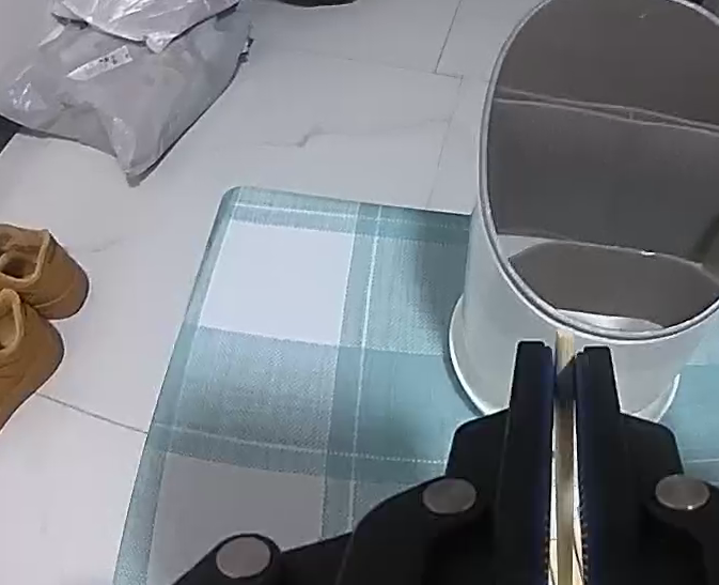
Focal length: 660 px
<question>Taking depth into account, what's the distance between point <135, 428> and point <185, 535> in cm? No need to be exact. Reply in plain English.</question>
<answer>A string stretched from point <135, 428> to point <185, 535> would measure 53 cm.</answer>
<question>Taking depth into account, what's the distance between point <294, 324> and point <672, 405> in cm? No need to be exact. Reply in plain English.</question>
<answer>A string stretched from point <294, 324> to point <672, 405> would measure 20 cm.</answer>
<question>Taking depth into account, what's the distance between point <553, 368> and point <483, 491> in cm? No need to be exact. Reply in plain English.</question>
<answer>A string stretched from point <553, 368> to point <483, 491> would measure 4 cm.</answer>
